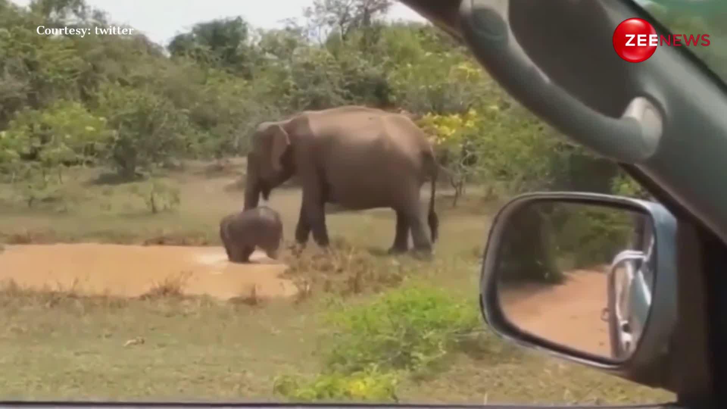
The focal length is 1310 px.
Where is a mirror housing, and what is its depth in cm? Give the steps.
Pixel: (662, 294)
Edges: (489, 236), (673, 327)
Size in the image = sqrt((673 - 489)^2 + (327 - 236)^2) = 205 px
True size: about 21.6 cm
Distance from the camera = focal length * true size / size in the image = 1310 * 21.6 / 205 = 138.0 cm
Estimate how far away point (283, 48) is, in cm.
197.4
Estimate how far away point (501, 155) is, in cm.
195.5
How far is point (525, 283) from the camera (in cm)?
148.6
